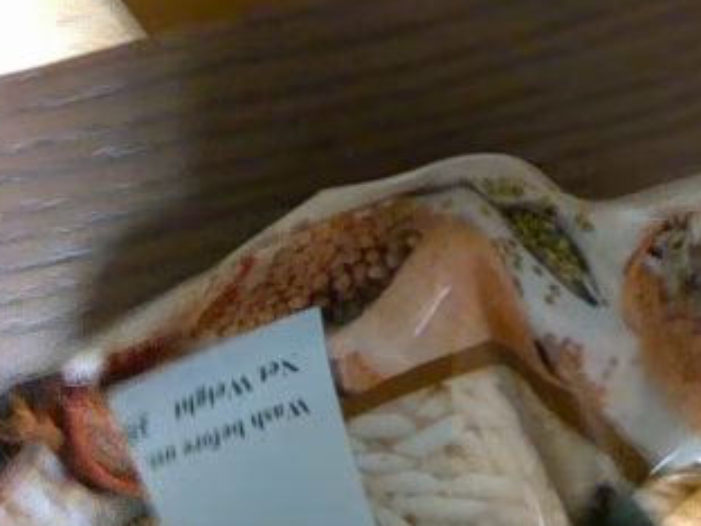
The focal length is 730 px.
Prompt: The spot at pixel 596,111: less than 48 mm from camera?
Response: no

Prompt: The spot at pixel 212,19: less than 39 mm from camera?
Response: no

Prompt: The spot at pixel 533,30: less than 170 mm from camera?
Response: yes

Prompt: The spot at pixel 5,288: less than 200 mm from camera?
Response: yes

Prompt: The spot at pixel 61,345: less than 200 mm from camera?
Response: yes

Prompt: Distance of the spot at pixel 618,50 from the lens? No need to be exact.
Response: approx. 9 cm

